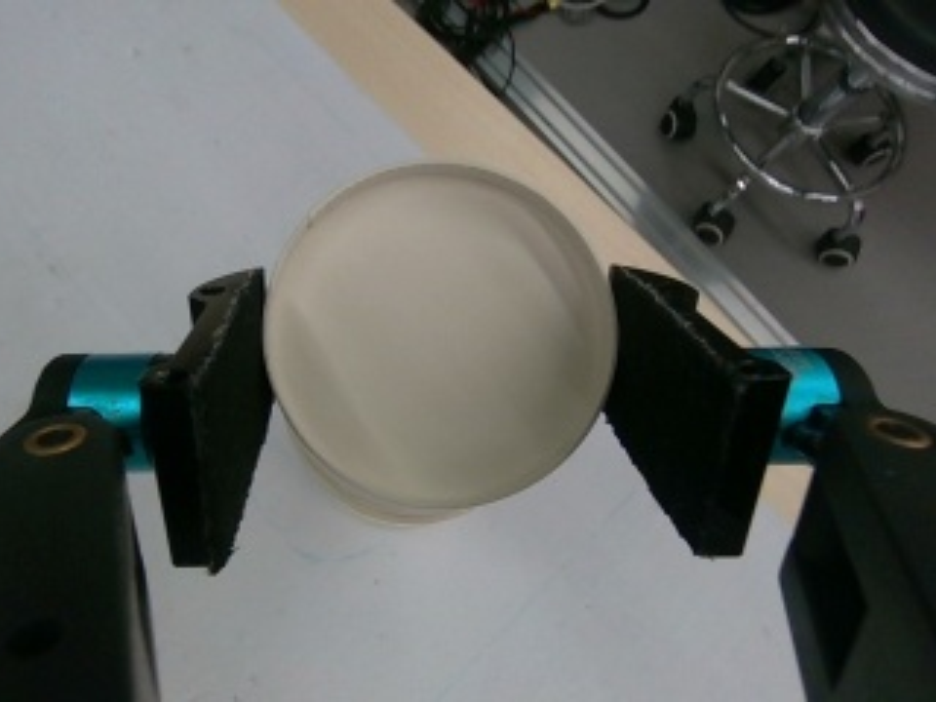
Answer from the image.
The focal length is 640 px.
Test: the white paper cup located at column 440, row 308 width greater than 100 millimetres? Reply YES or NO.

NO

